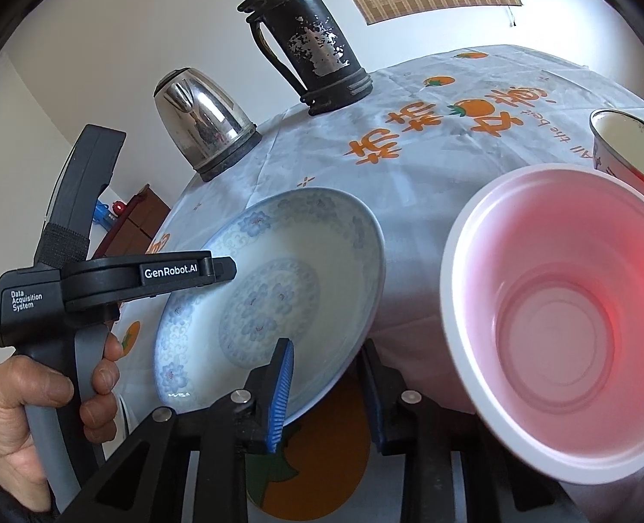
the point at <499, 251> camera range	9 cm
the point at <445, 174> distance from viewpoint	18 cm
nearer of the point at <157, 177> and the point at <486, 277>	the point at <486, 277>
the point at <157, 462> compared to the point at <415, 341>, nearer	the point at <157, 462>
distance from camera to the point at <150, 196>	198 cm
